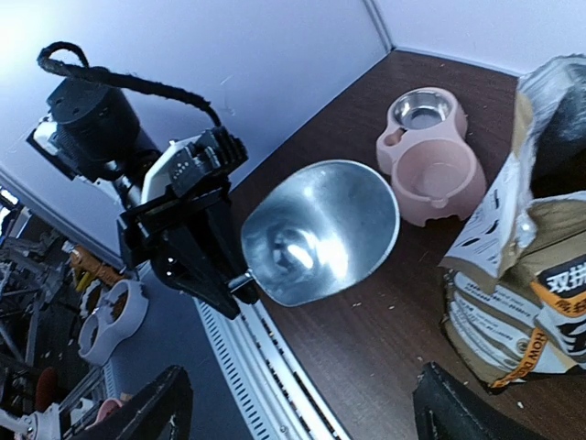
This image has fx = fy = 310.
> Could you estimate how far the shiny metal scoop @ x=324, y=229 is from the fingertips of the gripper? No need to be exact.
About 9 cm
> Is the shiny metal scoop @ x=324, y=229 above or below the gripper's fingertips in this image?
Above
